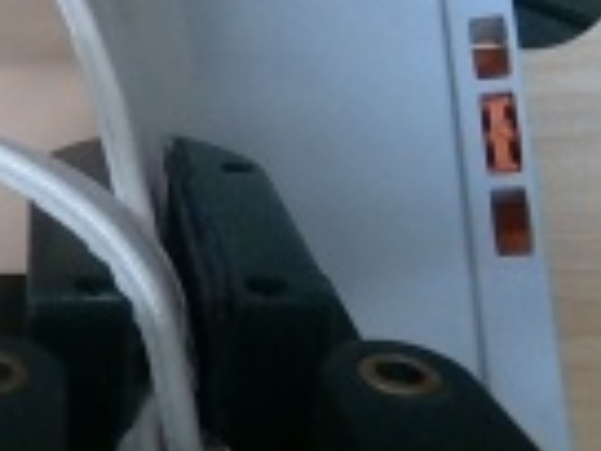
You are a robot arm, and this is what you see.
1. What's the z-distance of the spot at pixel (510, 218) from the camera in centimetres? Leave out the unit.
15.0
2. How much distance separates the camera from the spot at pixel (285, 413) in centimetres? Leave out the unit.
8.3
3. What distance separates the spot at pixel (536, 404) from the camera in centimetres? Leave out the unit.
14.7
4. How far does the camera sit from the spot at pixel (174, 382) in centimetres? Leave out the unit.
8.3
